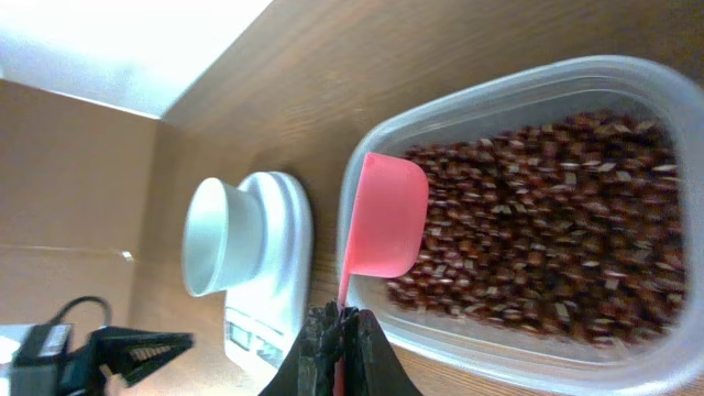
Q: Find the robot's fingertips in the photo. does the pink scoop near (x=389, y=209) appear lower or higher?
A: The pink scoop near (x=389, y=209) is higher in the photo.
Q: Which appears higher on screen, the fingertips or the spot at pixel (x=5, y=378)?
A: The fingertips are higher in the picture.
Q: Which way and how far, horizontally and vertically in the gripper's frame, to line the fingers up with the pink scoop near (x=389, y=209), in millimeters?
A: Move 13 mm right and 21 mm up.
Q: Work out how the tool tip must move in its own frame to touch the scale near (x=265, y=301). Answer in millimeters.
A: It's 87 mm left, 178 mm down and 216 mm forward.
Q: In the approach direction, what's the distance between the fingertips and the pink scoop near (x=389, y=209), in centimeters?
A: Approx. 2.9 cm.
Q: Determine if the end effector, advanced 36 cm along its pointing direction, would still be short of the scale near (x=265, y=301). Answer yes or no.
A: No
